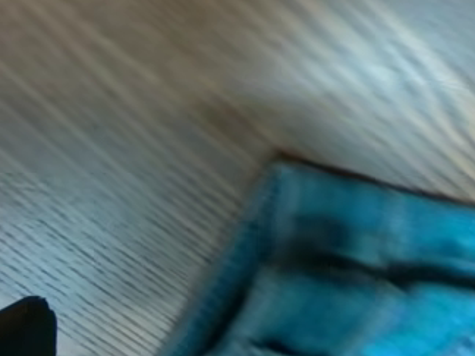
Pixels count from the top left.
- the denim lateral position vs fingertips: 3.3 centimetres right
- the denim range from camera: 17.7 centimetres
